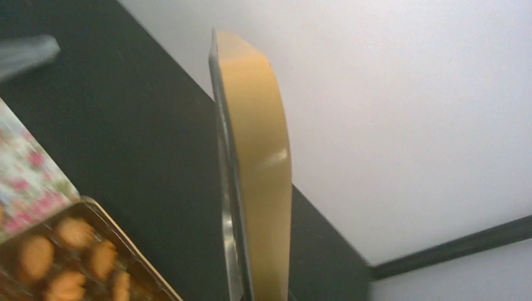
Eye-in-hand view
Question: How should the orange swirl cookie located at x=74, y=231 be displaced, using the camera's left/right, up/down and forward/back directions, so that it sits where the floral tray located at x=37, y=190 is? (Unit: meters) Use signs: + is right and down and forward.
Answer: -0.065, -0.038, 0.031

Question: Is the orange swirl cookie thinner than 0.02m in width? Yes or no?
Answer: no

